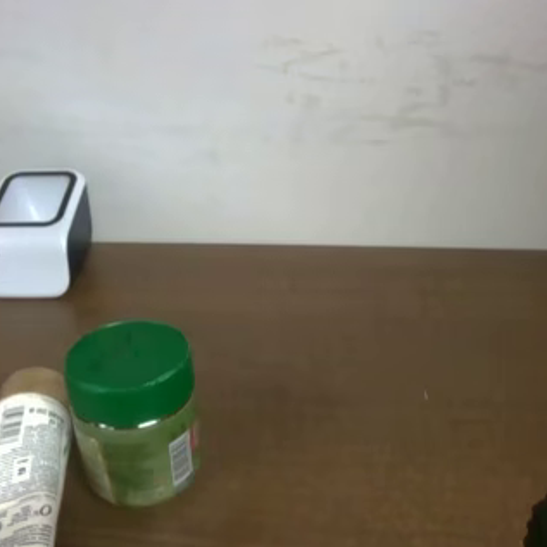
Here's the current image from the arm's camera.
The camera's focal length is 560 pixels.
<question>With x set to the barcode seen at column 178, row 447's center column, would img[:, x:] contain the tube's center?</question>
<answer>no</answer>
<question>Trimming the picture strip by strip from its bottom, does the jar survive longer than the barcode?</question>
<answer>yes</answer>
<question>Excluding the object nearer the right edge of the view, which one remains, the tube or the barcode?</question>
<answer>the tube</answer>
